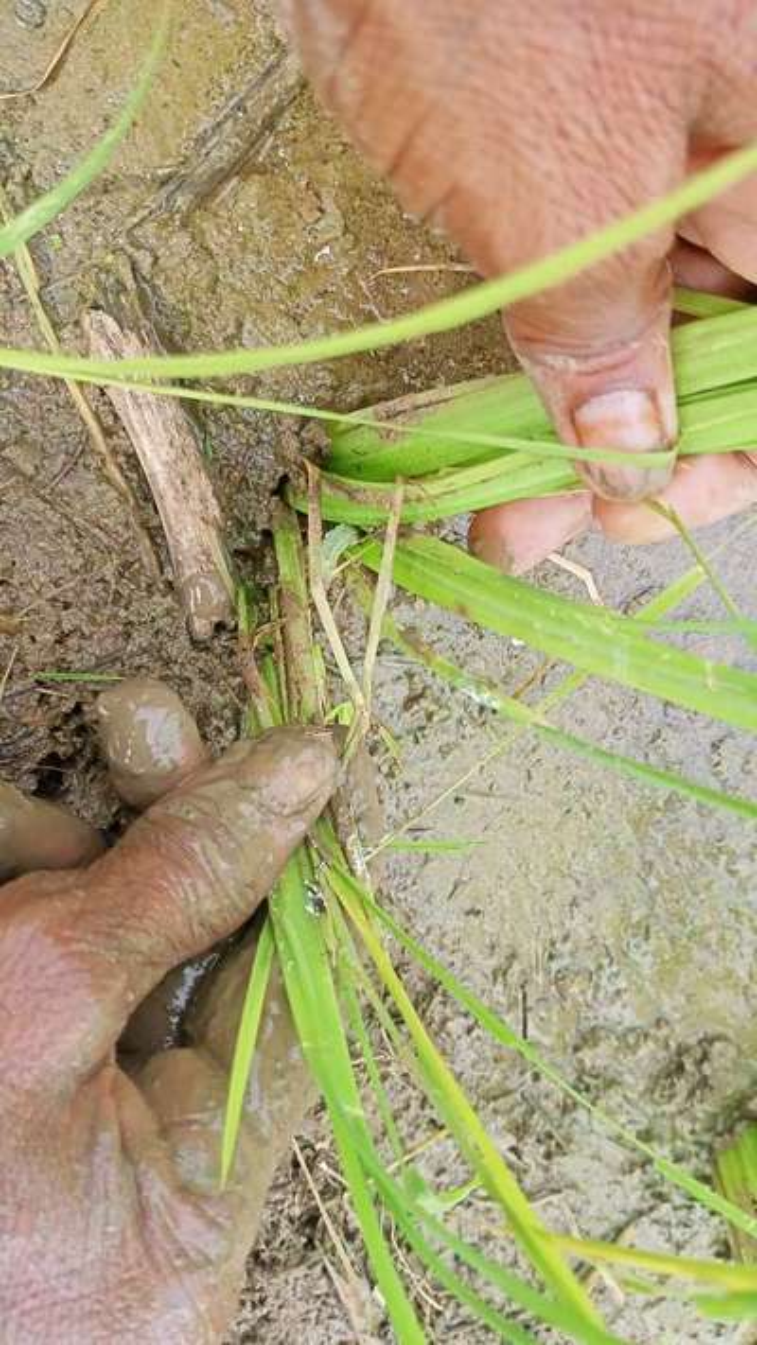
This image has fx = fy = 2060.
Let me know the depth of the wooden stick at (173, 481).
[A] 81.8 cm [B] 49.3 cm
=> [B]
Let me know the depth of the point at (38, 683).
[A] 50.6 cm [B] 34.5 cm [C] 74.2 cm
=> [A]
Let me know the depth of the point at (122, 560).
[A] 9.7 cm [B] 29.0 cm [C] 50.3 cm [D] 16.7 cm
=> [C]
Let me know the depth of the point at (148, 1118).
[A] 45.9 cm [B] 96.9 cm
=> [A]
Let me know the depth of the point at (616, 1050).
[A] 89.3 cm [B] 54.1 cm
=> [B]
